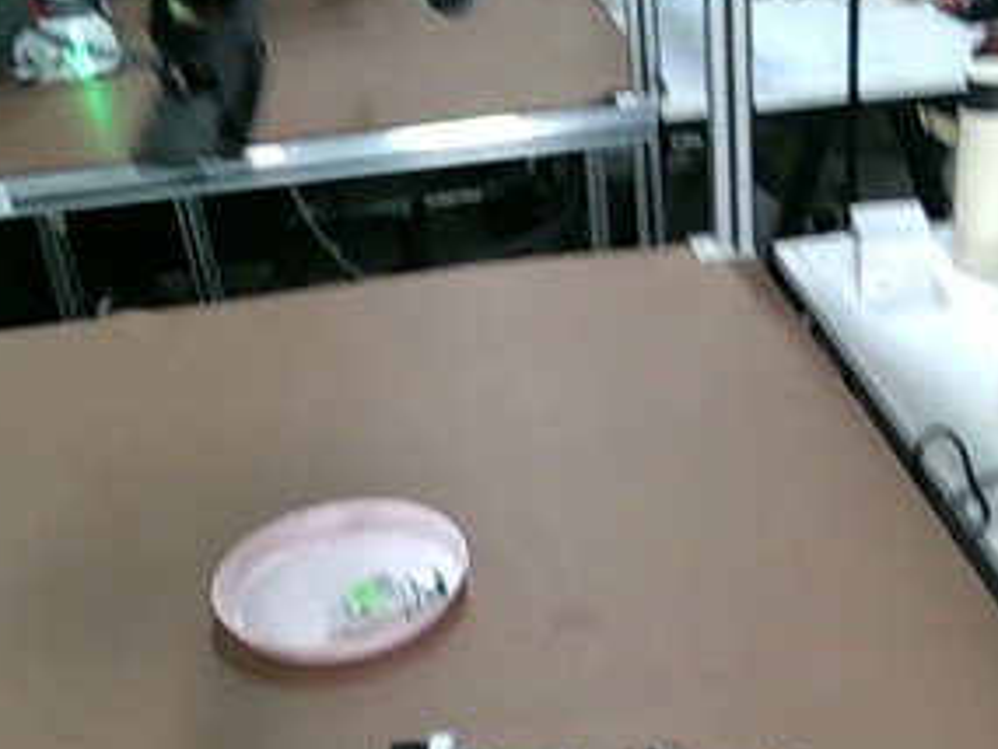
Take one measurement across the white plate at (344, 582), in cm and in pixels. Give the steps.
Real span: about 18.2 cm
Opposite edges: (216, 606), (467, 556)
Span in the image = sqrt((467 - 216)^2 + (606 - 556)^2) = 256 px
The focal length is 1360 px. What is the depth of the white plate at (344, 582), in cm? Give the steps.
Distance from the camera = focal length * real span / span in the image = 1360 * 18.2 / 256 = 96.7 cm
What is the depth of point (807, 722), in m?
0.829
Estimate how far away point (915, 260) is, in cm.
138.5
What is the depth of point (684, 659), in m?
0.895
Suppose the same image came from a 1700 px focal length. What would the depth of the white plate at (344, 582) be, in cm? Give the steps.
Distance from the camera = focal length * real span / span in the image = 1700 * 18.2 / 256 = 120.9 cm
